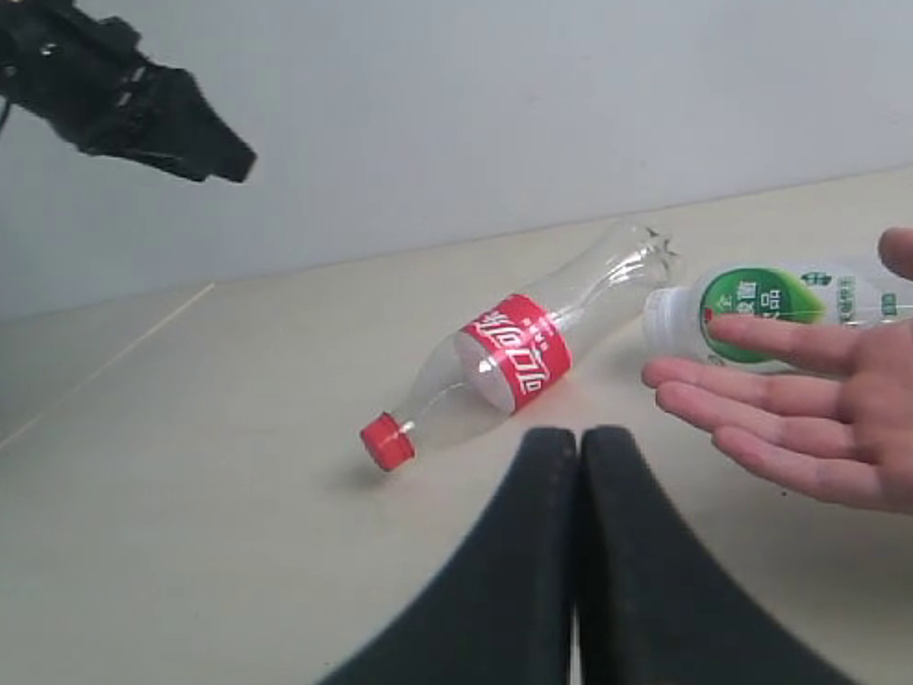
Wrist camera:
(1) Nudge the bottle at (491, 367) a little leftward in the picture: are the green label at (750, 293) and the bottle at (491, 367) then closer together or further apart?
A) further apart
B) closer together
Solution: A
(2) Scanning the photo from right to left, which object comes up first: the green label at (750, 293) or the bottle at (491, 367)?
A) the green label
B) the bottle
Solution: A
